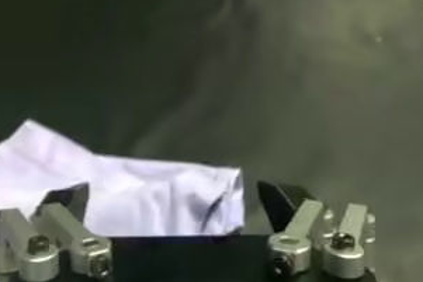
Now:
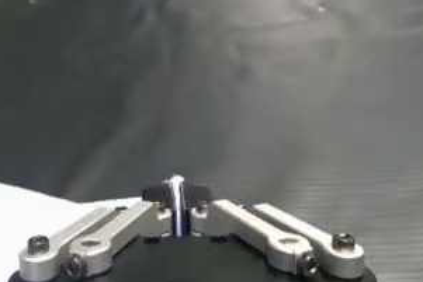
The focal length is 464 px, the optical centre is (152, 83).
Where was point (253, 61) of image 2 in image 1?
[307, 73]
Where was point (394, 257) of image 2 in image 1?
[378, 262]
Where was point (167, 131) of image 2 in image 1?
[221, 115]
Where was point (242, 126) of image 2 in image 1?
[284, 128]
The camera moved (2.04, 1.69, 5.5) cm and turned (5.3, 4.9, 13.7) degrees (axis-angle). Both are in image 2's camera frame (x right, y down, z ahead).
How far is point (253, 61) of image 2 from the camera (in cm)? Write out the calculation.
Match in image 1: (307, 73)
Lens distortion: small
Corrected for the turn = (307, 73) rotated by (-5.3, -4.9, -13.7) degrees = (263, 84)
Parallax in y = 84 − 61 = 23 px
Pixels from centre = 84 − 83 = 1 px
Depth = (focal length × move down − pixels from centre × move ahead) ÷ parallax = (464 × 1.69 − 1 × 5.5) ÷ 23 = (784.16 − 5.5) ÷ 23 = 778.66 ÷ 23 = 33.9 cm
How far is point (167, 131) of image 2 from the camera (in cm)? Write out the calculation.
Match in image 1: (221, 115)
Lens distortion: small
Corrected for the turn = (221, 115) rotated by (-5.3, -4.9, -13.7) degrees = (192, 145)
Parallax in x = 192 − 167 = 25 px
Pixels from centre = 192 − 152 = 40 px
Depth = (focal length × move right − pixels from centre × move ahead) ÷ parallax = (464 × 2.04 − 40 × 5.5) ÷ 25 = (946.56 − 220) ÷ 25 = 726.56 ÷ 25 = 29.1 cm
